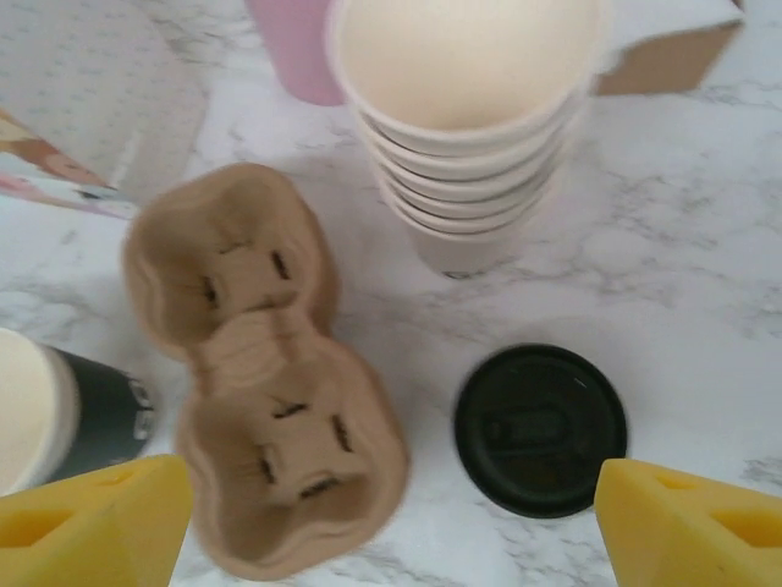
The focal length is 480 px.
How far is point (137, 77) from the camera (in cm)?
31.0
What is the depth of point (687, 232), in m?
0.319
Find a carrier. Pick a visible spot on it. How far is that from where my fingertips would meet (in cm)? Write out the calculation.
Where the fingertips would meet: pixel (393, 480), depth ≈ 9.3 cm
Carrier: pixel (263, 373), depth ≈ 24.4 cm
Forward = object depth − fingertip depth = 24.4 − 9.3 = 15.1 cm
Right of the fingertips ≈ -6.5 cm
Down from the fingertips ≈ 0.3 cm
Distance = √(forward² + right² + down²) = √(15.1² + (-6.5)² + 0.3²) = 16.4 cm
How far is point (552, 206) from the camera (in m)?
0.334
